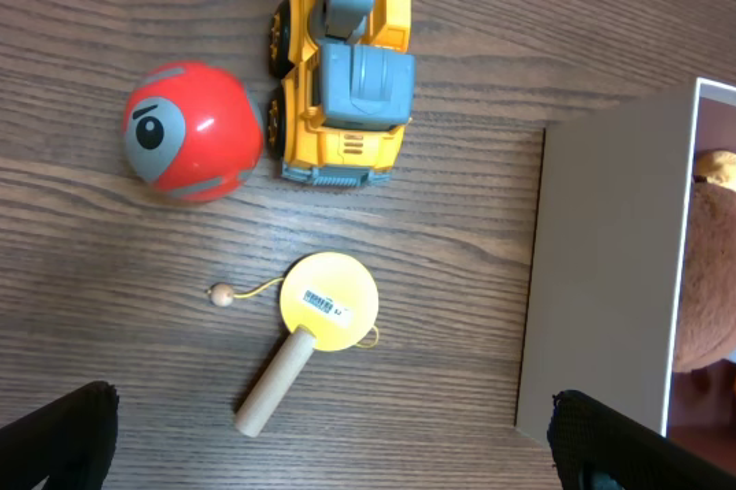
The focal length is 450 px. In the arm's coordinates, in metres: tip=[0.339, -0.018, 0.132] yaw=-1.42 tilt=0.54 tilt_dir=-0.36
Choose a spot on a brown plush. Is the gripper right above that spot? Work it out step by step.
Brown plush: at (728, 248)
Spot straight below the gripper: (259, 314)
Gap right in the image ≈ 0.207 m
Gap up in the image ≈ 0.035 m
Image right, in the arm's axes = (cos(yaw), sin(yaw)) = (cos(-1.42), sin(-1.42)) = (0.150, -0.989)
Image up, in the arm's axes = (-sin(yaw), cos(yaw)) = (0.989, 0.150)
Move = gap right * image right + gap up * image up = 0.207 * (0.150, -0.989) + 0.035 * (0.989, 0.150) = (0.066, -0.199) m
Goal = tip + move = (0.339, -0.018) + (0.066, -0.199) = (0.405, -0.217) m
Distance to move = sqrt(0.066^2 + (-0.199)^2) = 0.210 m
Lined up (within 0.02 m)? 0.210 >= 0.02, so no
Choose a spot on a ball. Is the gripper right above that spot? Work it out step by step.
Ball: at (192, 127)
Spot straight below the gripper: (259, 314)
Gap right in the image ≈ -0.032 m
Gap up in the image ≈ 0.080 m
Image right, in the arm's axes = (cos(yaw), sin(yaw)) = (cos(-1.42), sin(-1.42)) = (0.150, -0.989)
Image up, in the arm's axes = (-sin(yaw), cos(yaw)) = (0.989, 0.150)
Move = gap right * image right + gap up * image up = -0.032 * (0.150, -0.989) + 0.080 * (0.989, 0.150) = (0.074, 0.044) m
Goal = tip + move = (0.339, -0.018) + (0.074, 0.044) = (0.413, 0.026) m
Distance to move = sqrt(0.074^2 + 0.044^2) = 0.086 m
Lined up (within 0.02 m)? 0.086 >= 0.02, so no
